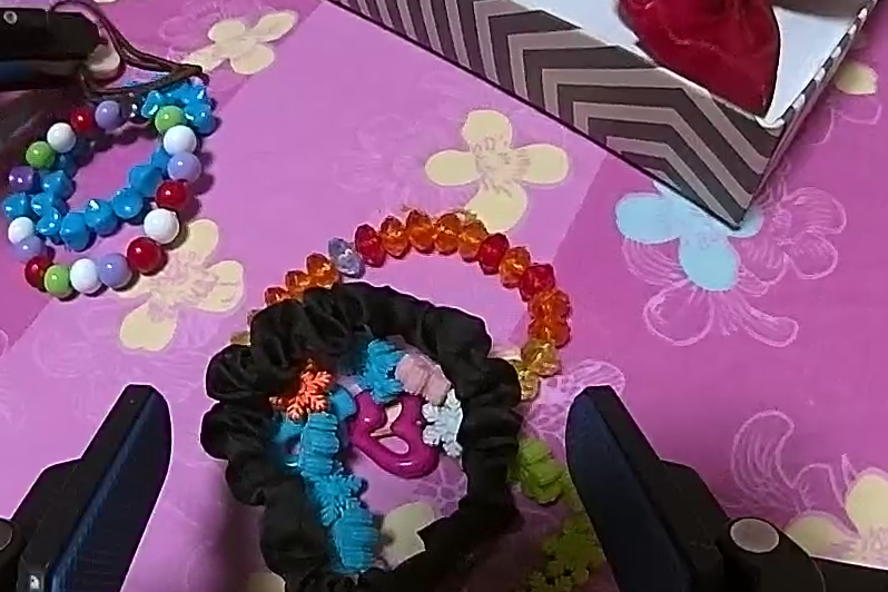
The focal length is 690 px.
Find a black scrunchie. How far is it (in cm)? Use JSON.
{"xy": [324, 323], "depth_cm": 13.7}
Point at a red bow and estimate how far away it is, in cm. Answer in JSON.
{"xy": [694, 6], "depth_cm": 18.3}
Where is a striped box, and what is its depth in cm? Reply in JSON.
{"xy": [713, 151], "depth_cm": 14.3}
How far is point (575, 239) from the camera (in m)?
0.164
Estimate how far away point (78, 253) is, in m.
0.194
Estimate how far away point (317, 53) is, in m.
0.226
